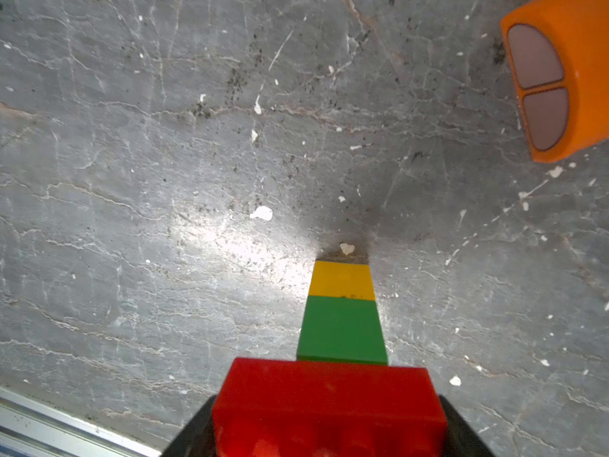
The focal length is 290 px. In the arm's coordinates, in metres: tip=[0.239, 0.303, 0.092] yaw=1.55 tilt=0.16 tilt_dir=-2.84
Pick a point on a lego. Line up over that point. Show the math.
Lego: at (338, 431)
Spot straight below the gripper: (331, 409)
Offset right in the image ≈ 0.003 m
Offset up in the image ≈ 0.009 m, ignoring height (the point only appears below the landing spot because of the viewpoint)
Image right, in the arm's axes = (cos(yaw), sin(yaw)) = (cos(1.55), sin(1.55)) = (0.021, 1.000)
Image up, in the arm's axes = (-sin(yaw), cos(yaw)) = (-1.000, 0.021)
Move = offset right · image right + offset up · image up = 0.003 · (0.021, 1.000) + 0.009 · (-1.000, 0.021) = (-0.009, 0.003) m
Target = tip + move = (0.239, 0.303) + (-0.009, 0.003) = (0.230, 0.306) m
Length of the move = √((-0.009)² + 0.003²) = 0.009 m
Lined up to begin with (within 0.02 m)? 0.009 < 0.02, so yes
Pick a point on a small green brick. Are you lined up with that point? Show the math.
Small green brick: at (341, 335)
Spot straight below the gripper: (331, 409)
Offset right in the image ≈ 0.003 m
Offset up in the image ≈ 0.013 m
Image right, in the arm's axes = (cos(yaw), sin(yaw)) = (cos(1.55), sin(1.55)) = (0.021, 1.000)
Image up, in the arm's axes = (-sin(yaw), cos(yaw)) = (-1.000, 0.021)
Move = offset right · image right + offset up · image up = 0.003 · (0.021, 1.000) + 0.013 · (-1.000, 0.021) = (-0.013, 0.003) m
Target = tip + move = (0.239, 0.303) + (-0.013, 0.003) = (0.226, 0.306) m
Length of the move = √((-0.013)² + 0.003²) = 0.013 m
Lined up (within 0.02 m)? 0.013 < 0.02, so yes
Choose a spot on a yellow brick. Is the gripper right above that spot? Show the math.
Yellow brick: at (341, 279)
Spot straight below the gripper: (331, 409)
Offset right in the image ≈ 0.002 m
Offset up in the image ≈ 0.016 m
Image right, in the arm's axes = (cos(yaw), sin(yaw)) = (cos(1.55), sin(1.55)) = (0.021, 1.000)
Image up, in the arm's axes = (-sin(yaw), cos(yaw)) = (-1.000, 0.021)
Move = offset right · image right + offset up · image up = 0.002 · (0.021, 1.000) + 0.016 · (-1.000, 0.021) = (-0.016, 0.002) m
Target = tip + move = (0.239, 0.303) + (-0.016, 0.002) = (0.223, 0.305) m
Length of the move = √((-0.016)² + 0.002²) = 0.016 m
Lined up (within 0.02 m)? 0.016 < 0.02, so yes
